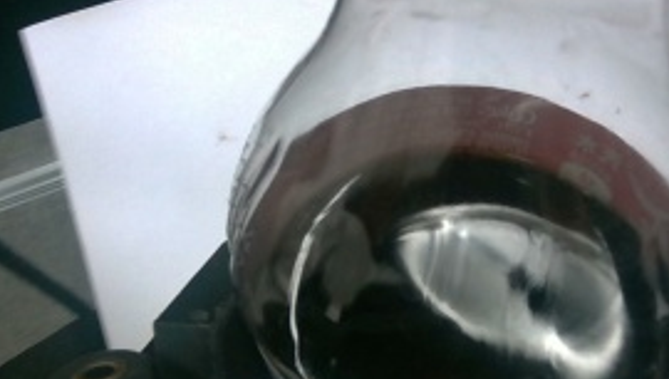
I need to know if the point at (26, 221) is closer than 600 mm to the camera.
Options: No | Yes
No
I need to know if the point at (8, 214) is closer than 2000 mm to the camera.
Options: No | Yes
Yes
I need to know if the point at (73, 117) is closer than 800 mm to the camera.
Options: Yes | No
Yes
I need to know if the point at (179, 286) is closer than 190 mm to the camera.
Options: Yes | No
No
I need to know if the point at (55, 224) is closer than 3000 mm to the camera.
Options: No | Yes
Yes
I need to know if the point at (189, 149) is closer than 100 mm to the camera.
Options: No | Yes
No
